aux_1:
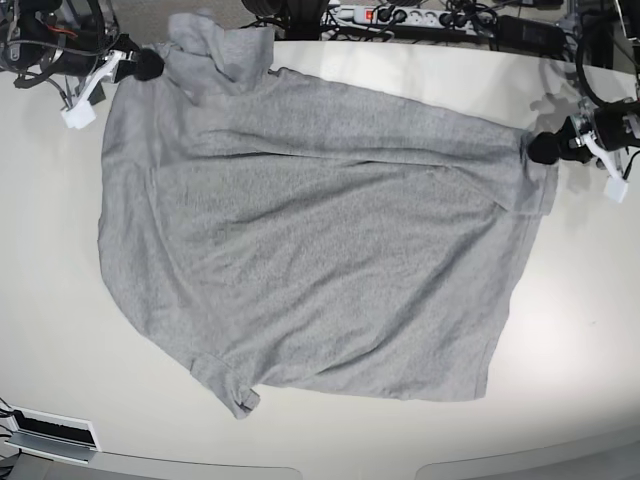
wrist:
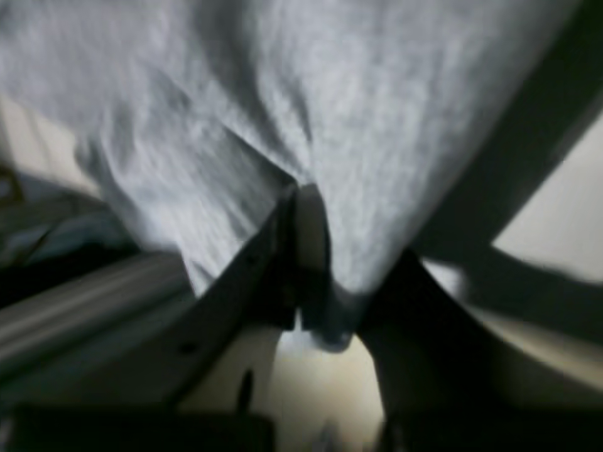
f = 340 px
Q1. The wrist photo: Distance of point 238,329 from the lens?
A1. I'd estimate 6.5 centimeters.

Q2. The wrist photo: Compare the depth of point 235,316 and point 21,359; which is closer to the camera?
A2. Closer: point 235,316

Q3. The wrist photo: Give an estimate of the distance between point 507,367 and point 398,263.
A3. Best guess: 3.6 centimeters.

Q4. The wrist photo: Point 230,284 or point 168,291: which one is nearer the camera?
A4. Point 230,284, by the look of it.

